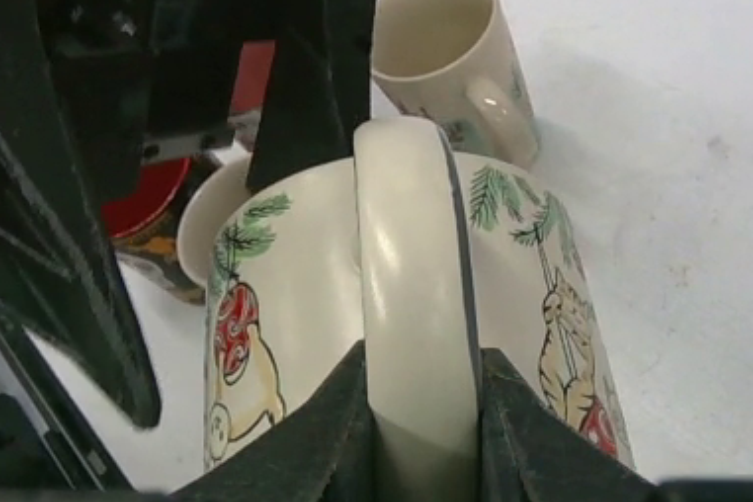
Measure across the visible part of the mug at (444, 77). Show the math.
Physical size: about 8.4 cm
Edge pixels: (389, 95), (517, 55)
Size in pixels = sqrt((517 - 389)^2 + (95 - 55)^2) = 134 px
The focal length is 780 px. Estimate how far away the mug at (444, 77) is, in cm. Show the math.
Distance = focal length * physical size / size in pixels = 780 * 8.4 / 134 = 48.9 cm
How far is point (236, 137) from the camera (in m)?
0.266
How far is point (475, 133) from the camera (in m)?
0.497
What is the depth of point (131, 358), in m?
0.173
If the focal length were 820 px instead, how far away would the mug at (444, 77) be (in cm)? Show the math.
Distance = focal length * physical size / size in pixels = 820 * 8.4 / 134 = 51.4 cm
